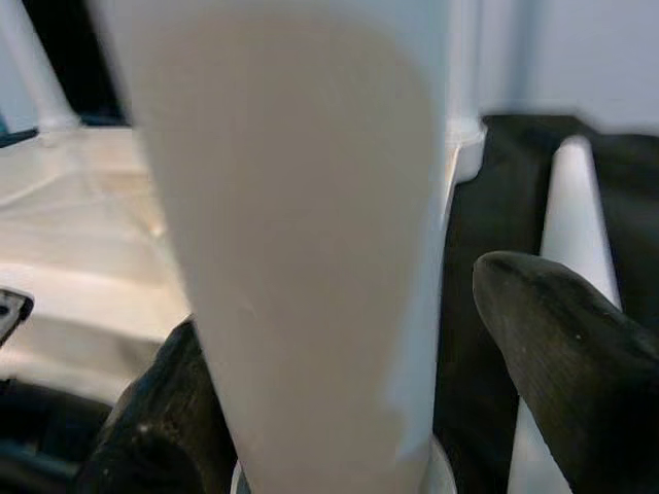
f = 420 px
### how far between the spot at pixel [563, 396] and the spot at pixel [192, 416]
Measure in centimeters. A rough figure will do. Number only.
6

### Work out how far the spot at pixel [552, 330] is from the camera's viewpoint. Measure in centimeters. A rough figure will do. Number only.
7

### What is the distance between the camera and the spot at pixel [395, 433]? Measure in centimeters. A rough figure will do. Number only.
7

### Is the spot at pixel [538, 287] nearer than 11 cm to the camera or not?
yes

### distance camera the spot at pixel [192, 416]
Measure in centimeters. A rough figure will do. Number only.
6

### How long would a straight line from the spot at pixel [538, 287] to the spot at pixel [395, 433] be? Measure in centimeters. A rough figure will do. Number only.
4

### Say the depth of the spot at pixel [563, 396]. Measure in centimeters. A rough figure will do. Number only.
6

